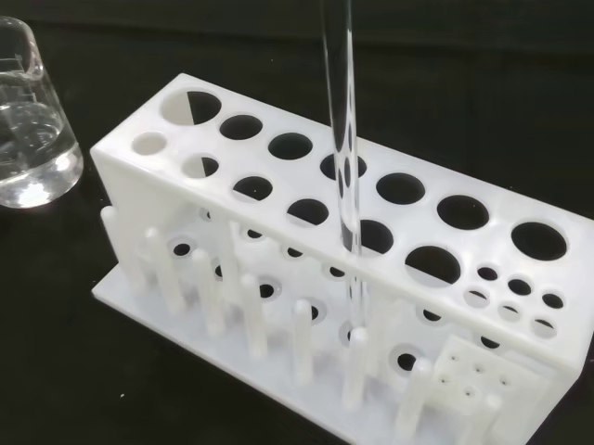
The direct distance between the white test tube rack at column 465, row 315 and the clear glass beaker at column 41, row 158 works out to 27 cm.
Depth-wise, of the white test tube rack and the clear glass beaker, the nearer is the white test tube rack.
